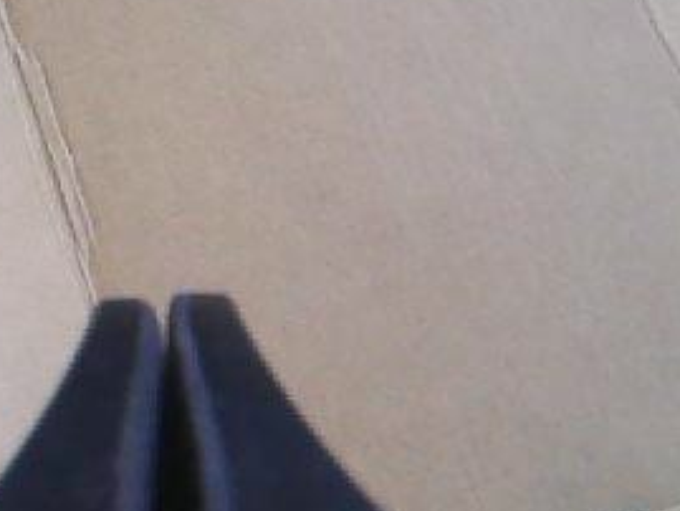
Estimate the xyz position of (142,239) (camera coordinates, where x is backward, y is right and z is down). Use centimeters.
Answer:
(-37.4, -5.9, -0.4)

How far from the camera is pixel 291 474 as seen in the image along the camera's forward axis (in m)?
0.088

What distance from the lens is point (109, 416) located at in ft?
0.309

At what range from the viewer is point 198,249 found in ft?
1.231

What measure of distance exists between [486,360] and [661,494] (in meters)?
0.056

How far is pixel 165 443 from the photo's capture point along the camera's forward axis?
9.9cm

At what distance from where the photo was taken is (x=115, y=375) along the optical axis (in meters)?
0.100

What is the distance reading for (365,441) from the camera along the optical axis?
366mm

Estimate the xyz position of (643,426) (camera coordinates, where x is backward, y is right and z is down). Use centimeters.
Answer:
(-37.7, 8.2, 4.5)

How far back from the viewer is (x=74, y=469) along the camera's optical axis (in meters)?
0.087

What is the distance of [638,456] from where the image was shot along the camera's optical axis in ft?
1.230

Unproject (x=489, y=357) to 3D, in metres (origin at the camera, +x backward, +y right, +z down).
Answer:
(-0.377, 0.041, 0.028)

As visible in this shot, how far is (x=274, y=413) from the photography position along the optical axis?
0.318 feet
